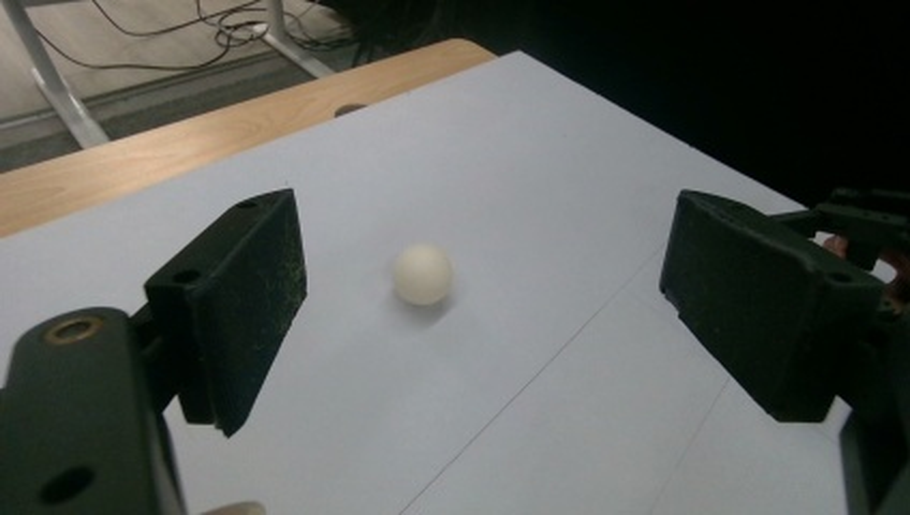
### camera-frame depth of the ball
293 mm

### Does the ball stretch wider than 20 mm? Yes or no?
Yes

